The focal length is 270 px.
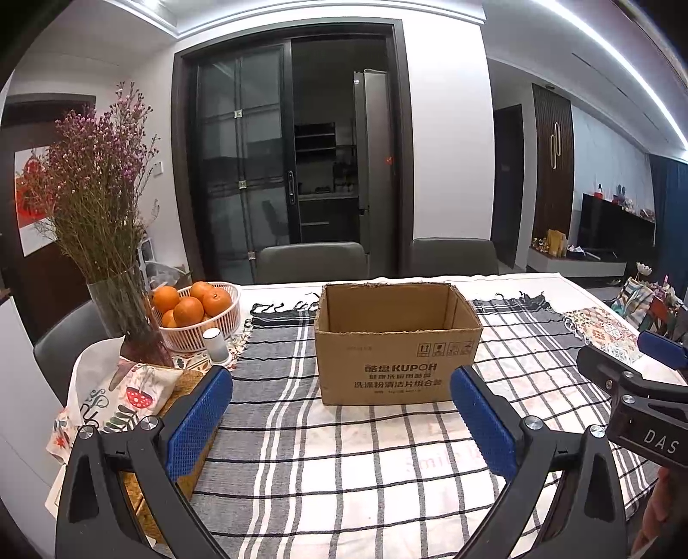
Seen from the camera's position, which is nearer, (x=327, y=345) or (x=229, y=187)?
(x=327, y=345)

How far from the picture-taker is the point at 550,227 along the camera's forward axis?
2268 mm

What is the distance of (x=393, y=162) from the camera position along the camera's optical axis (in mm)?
1596

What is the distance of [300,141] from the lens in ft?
10.48

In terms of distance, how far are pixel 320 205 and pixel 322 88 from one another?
5.625ft

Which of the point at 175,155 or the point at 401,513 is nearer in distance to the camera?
the point at 401,513

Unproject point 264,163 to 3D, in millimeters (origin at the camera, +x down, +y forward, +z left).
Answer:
(-830, 1506, 494)

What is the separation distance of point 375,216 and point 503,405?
1.82m

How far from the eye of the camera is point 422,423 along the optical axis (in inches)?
13.96

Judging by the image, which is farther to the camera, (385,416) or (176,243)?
(176,243)

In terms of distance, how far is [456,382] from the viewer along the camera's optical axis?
0.10 m

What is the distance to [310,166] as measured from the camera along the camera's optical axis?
341.7 cm

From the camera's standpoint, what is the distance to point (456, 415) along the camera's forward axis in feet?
1.18

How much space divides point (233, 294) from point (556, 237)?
295.3 cm

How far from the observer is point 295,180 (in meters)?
1.57

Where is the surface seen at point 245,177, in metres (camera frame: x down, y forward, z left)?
(-0.756, 1.543, 0.629)

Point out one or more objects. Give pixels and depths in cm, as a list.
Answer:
- open brown cardboard box [398, 342]: 33.1 cm
- printed cloth bag [129, 396]: 22.4 cm
- checked cloth [344, 452]: 32.1 cm
- small white cylinder [214, 344]: 47.1 cm

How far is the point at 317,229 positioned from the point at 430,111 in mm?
2439
